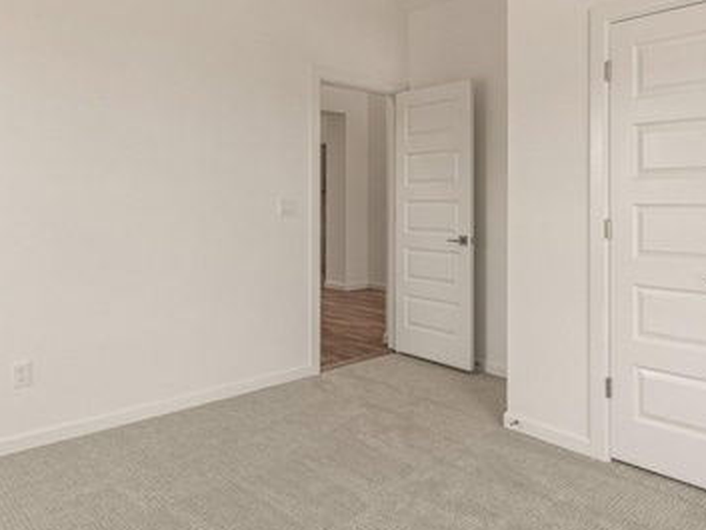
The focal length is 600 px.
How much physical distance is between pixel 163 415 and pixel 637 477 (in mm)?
2509

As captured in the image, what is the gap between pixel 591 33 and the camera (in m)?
2.67

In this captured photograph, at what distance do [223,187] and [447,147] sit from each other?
5.26 feet

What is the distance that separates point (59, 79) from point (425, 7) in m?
2.70

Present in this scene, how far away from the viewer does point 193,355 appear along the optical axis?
3746mm

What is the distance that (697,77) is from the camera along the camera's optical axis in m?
2.36

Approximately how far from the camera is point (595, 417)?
288 cm

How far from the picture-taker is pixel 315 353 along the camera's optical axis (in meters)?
4.31

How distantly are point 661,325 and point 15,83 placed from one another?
10.6 ft

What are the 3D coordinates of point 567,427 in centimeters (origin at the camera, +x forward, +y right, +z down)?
(302, 107, 79)

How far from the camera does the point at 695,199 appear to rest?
243cm

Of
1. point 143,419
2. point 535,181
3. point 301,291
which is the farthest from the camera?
point 301,291

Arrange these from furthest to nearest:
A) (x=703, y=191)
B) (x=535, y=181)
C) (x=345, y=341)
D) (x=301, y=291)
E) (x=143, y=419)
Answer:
(x=345, y=341) → (x=301, y=291) → (x=143, y=419) → (x=535, y=181) → (x=703, y=191)

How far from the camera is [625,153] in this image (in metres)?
2.64

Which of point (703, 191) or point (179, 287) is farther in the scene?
point (179, 287)

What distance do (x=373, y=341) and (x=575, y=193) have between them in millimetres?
2784

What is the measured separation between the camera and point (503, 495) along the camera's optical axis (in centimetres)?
258

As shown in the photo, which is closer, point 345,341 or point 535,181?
point 535,181

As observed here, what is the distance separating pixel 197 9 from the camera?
11.6ft

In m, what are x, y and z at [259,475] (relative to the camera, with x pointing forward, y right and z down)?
(2.84, -0.41, 0.92)

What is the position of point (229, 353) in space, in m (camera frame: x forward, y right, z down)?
(3.90, -0.76, 0.53)

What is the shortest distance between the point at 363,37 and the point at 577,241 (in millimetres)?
2410

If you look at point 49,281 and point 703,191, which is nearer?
point 703,191
